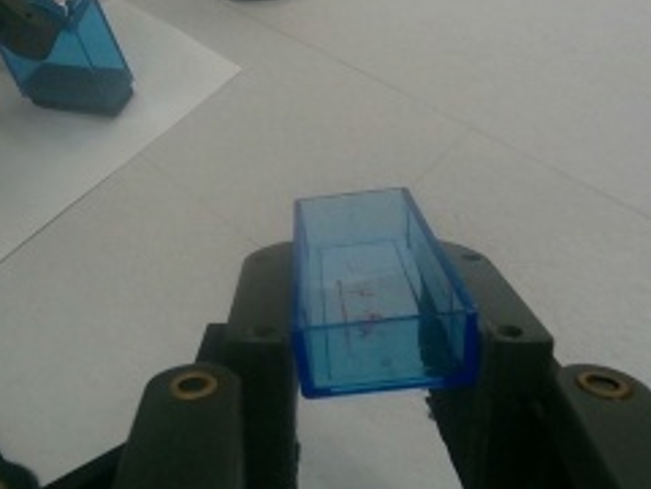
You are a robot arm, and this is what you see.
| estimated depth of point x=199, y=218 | 0.22 meters. |
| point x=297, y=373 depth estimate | 0.08 meters. |
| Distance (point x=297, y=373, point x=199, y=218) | 0.15 meters. |
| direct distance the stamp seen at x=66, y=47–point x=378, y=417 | 0.20 meters. |
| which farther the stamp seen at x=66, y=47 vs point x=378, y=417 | The stamp seen at x=66, y=47. |
